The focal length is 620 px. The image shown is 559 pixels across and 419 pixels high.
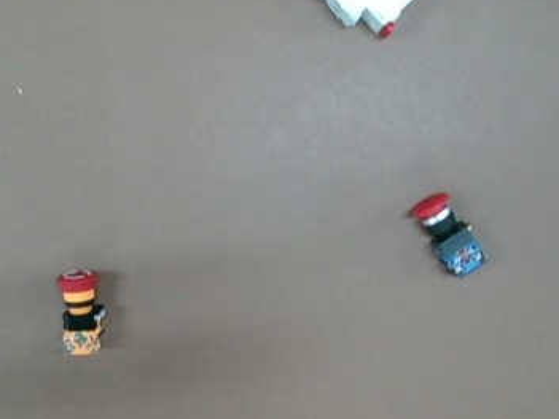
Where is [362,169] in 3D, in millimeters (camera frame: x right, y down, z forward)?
(80, -38, 607)

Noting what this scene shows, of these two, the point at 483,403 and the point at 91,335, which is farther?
the point at 483,403

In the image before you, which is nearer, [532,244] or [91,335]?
[91,335]

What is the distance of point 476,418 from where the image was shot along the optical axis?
62.7 centimetres

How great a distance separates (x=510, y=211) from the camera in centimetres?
61.4

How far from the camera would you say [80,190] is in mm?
599

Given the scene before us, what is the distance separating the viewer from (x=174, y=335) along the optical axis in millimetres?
611

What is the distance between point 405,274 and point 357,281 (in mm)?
48

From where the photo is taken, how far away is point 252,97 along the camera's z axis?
0.599 m

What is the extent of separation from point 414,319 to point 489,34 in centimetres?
28.5

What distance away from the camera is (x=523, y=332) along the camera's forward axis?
62.3cm

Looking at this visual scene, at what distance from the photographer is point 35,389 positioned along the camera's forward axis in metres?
0.610

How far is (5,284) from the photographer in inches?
23.69

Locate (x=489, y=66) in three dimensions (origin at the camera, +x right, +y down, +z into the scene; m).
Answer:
(0.201, -0.137, 0.604)

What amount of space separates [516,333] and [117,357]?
1.325 ft

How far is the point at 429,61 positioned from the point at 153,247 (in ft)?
1.057

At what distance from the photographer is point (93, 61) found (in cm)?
59.2

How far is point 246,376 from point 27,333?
8.83 inches

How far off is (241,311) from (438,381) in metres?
0.213

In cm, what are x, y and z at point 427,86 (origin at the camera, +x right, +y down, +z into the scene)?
(14.2, -11.7, 60.4)
